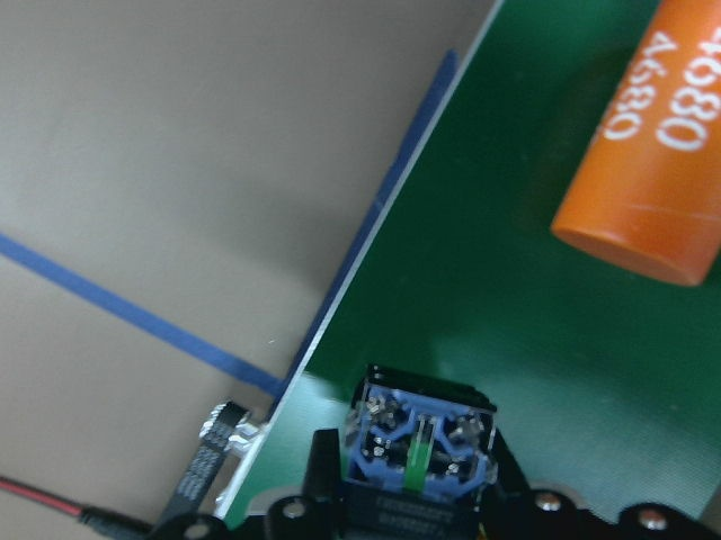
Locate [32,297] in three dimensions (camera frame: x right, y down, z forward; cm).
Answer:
(-17.4, 1.3, 27.4)

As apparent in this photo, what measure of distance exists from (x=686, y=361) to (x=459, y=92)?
12.2 cm

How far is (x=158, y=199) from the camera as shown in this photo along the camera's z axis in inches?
10.48

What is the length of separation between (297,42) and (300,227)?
91mm

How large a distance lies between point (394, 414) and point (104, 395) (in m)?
0.198

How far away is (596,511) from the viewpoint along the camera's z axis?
0.186 meters

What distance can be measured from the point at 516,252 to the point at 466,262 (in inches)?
0.69

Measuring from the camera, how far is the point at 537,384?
0.185m

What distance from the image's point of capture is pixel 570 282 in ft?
0.599

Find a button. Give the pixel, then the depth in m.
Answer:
(419, 444), 0.137 m

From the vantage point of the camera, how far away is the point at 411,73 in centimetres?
25.4

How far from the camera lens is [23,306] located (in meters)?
0.275

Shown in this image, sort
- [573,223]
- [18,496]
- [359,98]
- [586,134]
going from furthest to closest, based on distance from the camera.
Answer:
[18,496], [359,98], [586,134], [573,223]

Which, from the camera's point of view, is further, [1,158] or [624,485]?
[1,158]

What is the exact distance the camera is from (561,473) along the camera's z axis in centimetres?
18.6

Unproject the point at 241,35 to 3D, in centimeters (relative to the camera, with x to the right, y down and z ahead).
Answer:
(-6.0, -11.7, 25.9)

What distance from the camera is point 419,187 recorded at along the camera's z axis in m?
0.185
